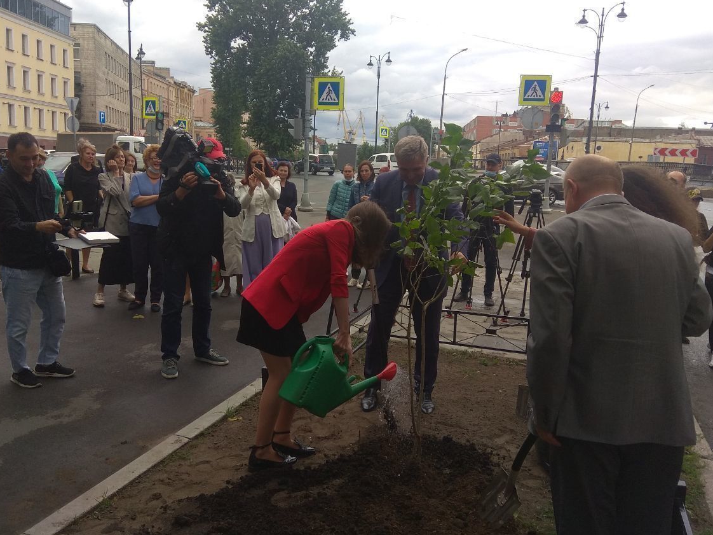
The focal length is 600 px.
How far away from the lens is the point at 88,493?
337cm

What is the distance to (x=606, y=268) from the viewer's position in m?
2.13

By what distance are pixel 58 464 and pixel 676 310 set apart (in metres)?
3.59

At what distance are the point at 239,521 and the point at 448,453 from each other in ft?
4.59

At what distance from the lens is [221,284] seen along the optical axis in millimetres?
8718

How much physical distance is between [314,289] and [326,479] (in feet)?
3.55

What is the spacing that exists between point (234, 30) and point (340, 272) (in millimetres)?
43908

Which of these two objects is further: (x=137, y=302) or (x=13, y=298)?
(x=137, y=302)

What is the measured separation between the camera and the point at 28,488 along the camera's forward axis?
11.5 feet

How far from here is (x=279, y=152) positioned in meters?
44.0

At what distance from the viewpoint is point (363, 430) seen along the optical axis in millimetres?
4230

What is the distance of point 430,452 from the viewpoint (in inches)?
149

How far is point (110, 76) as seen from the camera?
2890 inches

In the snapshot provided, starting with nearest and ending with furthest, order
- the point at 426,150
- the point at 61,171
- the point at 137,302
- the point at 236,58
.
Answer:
the point at 426,150
the point at 137,302
the point at 61,171
the point at 236,58

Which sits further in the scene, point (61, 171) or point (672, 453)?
point (61, 171)

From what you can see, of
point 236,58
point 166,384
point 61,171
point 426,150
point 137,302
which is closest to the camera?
point 426,150

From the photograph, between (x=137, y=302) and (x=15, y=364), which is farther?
(x=137, y=302)

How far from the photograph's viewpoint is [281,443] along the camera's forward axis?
148 inches

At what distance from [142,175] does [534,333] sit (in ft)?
19.7

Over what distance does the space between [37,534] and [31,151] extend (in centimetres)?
295

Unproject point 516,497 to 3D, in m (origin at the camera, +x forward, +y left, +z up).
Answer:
(2.96, -0.78, -1.12)

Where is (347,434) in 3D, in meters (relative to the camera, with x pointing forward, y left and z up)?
(4.19, 0.06, -1.15)

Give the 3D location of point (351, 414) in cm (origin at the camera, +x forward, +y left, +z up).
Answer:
(456, 4, -110)
